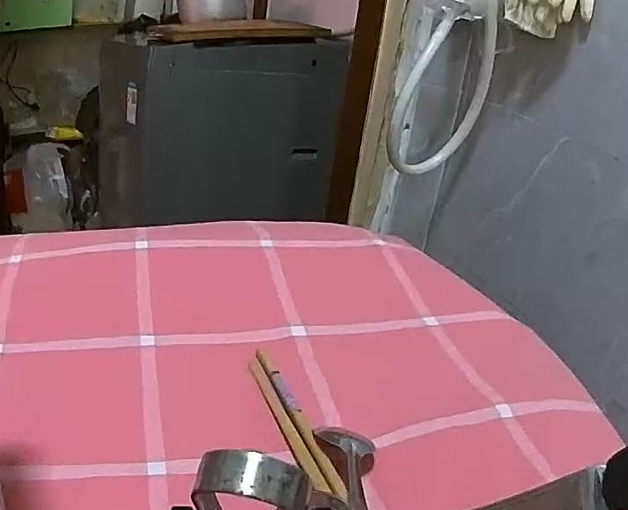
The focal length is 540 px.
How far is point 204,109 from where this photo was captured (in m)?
1.16

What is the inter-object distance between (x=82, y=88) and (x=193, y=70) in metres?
0.94

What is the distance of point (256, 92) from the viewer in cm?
120.3

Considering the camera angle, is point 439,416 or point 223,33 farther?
point 223,33

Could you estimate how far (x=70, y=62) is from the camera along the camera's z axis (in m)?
1.77

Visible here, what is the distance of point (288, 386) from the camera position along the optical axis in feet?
1.06

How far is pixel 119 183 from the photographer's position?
4.478ft

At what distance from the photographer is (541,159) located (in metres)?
0.79

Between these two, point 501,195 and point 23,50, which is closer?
point 501,195

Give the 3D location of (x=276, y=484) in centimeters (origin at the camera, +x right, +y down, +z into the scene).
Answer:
(-0.9, 5.7, 12.7)

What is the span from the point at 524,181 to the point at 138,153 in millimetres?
799

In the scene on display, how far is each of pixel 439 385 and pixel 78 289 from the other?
0.852 feet

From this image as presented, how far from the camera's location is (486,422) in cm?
30.2

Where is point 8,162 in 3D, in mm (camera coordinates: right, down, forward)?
(-922, -334, 1485)

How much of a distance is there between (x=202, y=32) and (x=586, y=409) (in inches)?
43.60

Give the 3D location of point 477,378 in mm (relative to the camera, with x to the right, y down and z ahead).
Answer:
(110, 78, 345)

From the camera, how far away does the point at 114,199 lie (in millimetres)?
1446

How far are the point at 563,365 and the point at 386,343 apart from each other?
14.8cm

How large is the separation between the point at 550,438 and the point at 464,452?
0.06m

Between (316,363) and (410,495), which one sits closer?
(410,495)

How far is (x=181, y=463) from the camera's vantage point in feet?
0.83

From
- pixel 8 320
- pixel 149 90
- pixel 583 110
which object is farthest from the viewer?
pixel 149 90

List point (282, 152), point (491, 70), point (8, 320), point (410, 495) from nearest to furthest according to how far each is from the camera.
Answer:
point (410, 495), point (8, 320), point (491, 70), point (282, 152)
